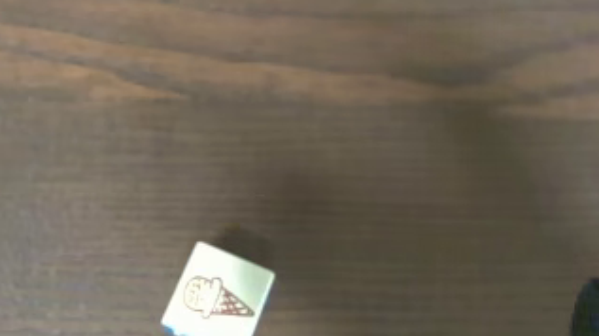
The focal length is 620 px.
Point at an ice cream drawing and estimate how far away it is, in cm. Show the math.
Location: (208, 299)
Endpoints: (184, 297), (237, 297)
Size in pixels = 237 - 184 = 53 px
Real size ≈ 1.8 cm
Depth = focal length · real size / size in pixels = 620 · 1.8 / 53 = 21.1 cm
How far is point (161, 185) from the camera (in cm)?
25.3
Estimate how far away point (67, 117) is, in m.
0.262
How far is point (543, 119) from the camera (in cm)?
28.5
